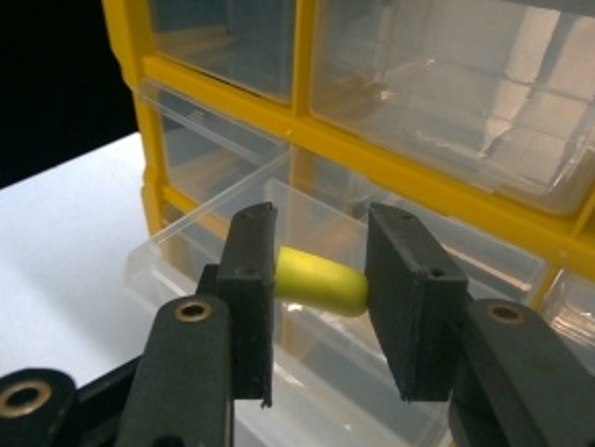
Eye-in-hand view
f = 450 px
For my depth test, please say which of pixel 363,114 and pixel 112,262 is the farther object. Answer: Pixel 112,262.
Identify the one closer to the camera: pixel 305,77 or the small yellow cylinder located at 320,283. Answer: The small yellow cylinder located at 320,283.
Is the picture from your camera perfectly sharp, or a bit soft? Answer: The picture is a bit soft and grainy.
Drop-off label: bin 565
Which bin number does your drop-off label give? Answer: bin 565
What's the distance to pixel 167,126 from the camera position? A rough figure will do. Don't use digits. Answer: Twenty-nine centimetres.
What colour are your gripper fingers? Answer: My gripper fingers are black or dark grey.
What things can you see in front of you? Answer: gripper fingers, small foam-like cylinder, clear drawers, drawer frame, white surface
